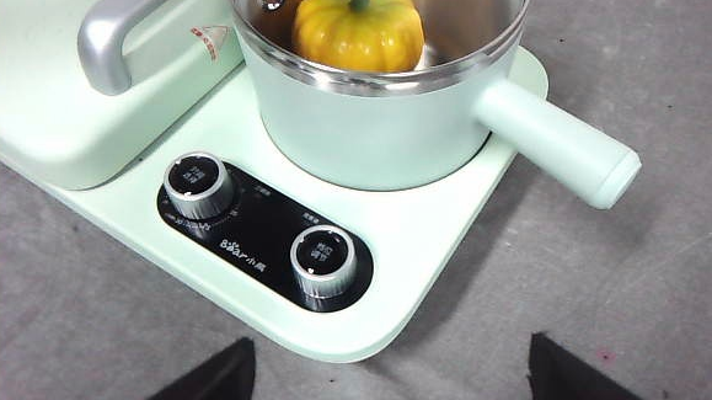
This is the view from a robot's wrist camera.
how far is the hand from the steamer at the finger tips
approx. 6.7 in
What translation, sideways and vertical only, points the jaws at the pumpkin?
left by 0.7 in, then up by 2.4 in
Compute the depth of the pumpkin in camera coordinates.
approx. 12.7 in
